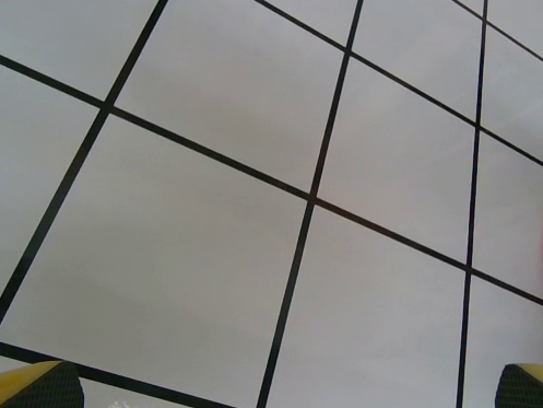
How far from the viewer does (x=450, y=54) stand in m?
0.292

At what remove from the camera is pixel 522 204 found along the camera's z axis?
26.9 cm

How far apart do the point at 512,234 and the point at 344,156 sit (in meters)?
0.120

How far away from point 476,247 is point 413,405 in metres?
0.098

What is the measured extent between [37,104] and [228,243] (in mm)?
94

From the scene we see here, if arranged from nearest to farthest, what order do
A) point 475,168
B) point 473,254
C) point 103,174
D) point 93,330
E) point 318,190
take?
1. point 93,330
2. point 103,174
3. point 318,190
4. point 473,254
5. point 475,168

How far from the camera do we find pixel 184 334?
0.540ft

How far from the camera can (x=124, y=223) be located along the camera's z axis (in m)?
0.171

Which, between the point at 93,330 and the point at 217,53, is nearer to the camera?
the point at 93,330

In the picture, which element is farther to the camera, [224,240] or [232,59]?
[232,59]

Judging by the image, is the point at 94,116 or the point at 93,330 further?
the point at 94,116

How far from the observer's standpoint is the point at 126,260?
0.545ft

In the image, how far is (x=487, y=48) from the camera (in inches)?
12.23

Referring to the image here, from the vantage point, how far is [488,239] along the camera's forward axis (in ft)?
0.809

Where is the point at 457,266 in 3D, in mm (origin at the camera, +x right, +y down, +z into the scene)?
(101, 34, 230)

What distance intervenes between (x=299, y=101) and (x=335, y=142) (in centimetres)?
2.8

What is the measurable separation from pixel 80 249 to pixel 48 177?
0.031 metres

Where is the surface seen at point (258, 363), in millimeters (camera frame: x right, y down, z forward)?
(-5, 64, 172)

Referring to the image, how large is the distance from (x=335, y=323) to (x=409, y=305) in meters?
0.043

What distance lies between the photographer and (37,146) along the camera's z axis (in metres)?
0.169

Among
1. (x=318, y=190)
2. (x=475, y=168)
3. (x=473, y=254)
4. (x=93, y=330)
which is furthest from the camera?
(x=475, y=168)

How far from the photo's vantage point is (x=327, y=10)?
258 millimetres

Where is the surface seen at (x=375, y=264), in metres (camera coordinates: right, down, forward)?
(0.051, 0.030, 0.210)
